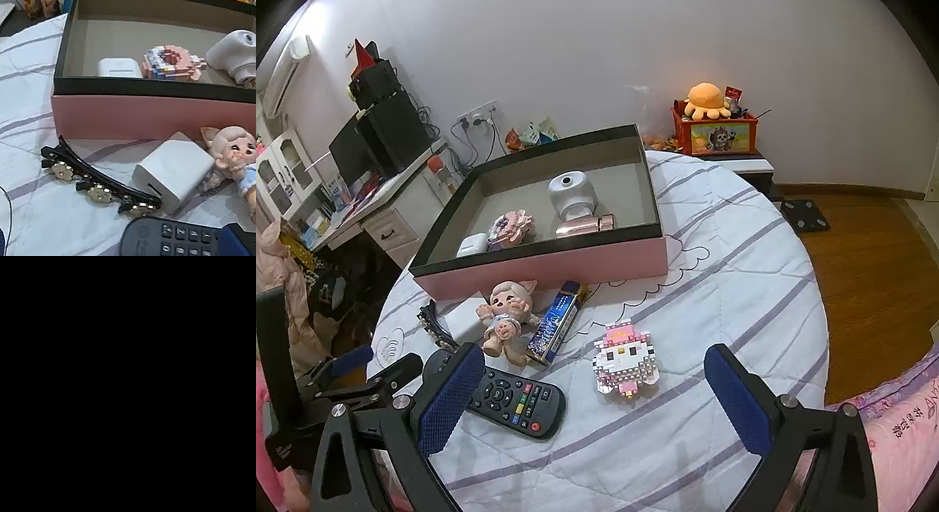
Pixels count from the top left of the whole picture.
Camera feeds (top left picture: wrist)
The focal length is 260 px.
nearest pick (the small doll located at [246, 164], the spot at [236, 118]): the small doll located at [246, 164]
measured depth of the black hair clip located at [99, 179]: 6.7 in
the white charger block located at [172, 171] vs the spot at [185, 59] nearer: the white charger block located at [172, 171]
the spot at [236, 43] depth estimate: 9.8 in
distance camera to the spot at [180, 12]: 14.1 in
relative depth the spot at [162, 73] wrt the spot at [167, 203]: 2.7 in
the small doll located at [246, 164] distance from the spot at [236, 43]: 5.7 in
depth of the spot at [57, 81]: 6.5 in
